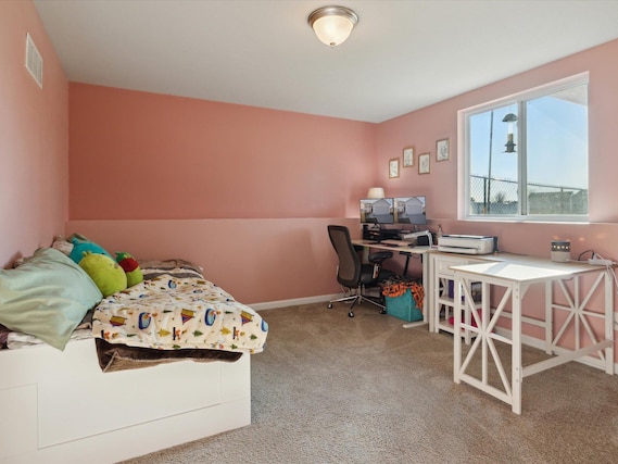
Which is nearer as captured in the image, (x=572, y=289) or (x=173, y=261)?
(x=572, y=289)

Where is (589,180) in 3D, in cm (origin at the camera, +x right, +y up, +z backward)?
(220, 40, -289)

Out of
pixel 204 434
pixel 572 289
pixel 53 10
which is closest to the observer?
pixel 204 434

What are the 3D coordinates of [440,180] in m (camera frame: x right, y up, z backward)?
(1.50, 0.58, -4.23)

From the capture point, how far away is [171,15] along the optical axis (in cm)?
242

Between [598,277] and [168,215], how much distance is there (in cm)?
392

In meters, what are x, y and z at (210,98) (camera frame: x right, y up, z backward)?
(-1.10, 1.49, -4.14)

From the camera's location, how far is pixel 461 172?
4022 millimetres

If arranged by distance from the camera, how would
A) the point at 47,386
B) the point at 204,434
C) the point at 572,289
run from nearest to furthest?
the point at 47,386 < the point at 204,434 < the point at 572,289

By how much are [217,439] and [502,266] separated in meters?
2.11

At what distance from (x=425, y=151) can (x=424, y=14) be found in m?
2.17

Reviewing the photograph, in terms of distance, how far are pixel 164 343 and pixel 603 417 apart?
239cm

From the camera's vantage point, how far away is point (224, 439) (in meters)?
1.89

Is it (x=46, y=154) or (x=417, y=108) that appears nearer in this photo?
(x=46, y=154)

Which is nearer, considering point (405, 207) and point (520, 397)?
point (520, 397)

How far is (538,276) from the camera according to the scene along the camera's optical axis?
2.19 meters

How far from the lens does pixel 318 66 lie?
3249 millimetres

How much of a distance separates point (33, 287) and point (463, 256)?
9.88 ft

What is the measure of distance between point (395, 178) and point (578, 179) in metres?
2.16

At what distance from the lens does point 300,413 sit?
2.13 m

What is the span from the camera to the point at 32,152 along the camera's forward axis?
2301 millimetres

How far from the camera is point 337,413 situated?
6.98ft

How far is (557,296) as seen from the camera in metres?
3.02
